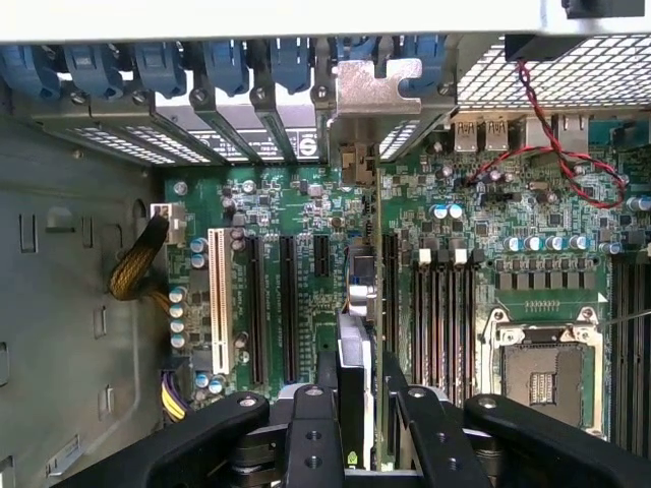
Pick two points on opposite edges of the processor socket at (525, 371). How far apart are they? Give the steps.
Actual span ≈ 7.7 cm
Edge pixels: (479, 372), (603, 370)
Span in the image = sqrt((603 - 479)^2 + (372 - 370)^2) = 124 px
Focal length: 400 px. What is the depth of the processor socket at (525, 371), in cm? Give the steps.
Distance = focal length * actual span / span in the image = 400 * 7.7 / 124 = 24.8 cm
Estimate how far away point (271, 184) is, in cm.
24.4
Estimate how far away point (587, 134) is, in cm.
21.2
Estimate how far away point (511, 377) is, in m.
0.246
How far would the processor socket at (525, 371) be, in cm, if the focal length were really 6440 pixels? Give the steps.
Distance = focal length * actual span / span in the image = 6440 * 7.7 / 124 = 399.9 cm
